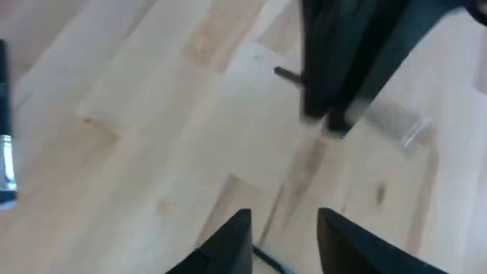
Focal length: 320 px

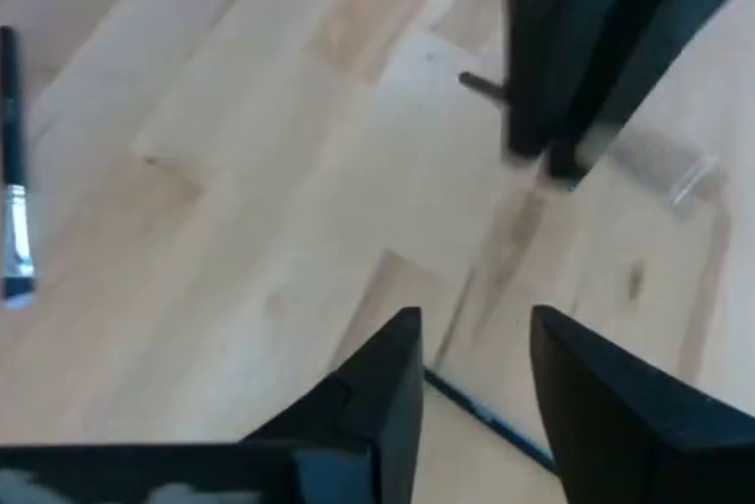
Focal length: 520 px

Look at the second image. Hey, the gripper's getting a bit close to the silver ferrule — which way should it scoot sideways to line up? Left.
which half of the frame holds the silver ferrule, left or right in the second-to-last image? Left.
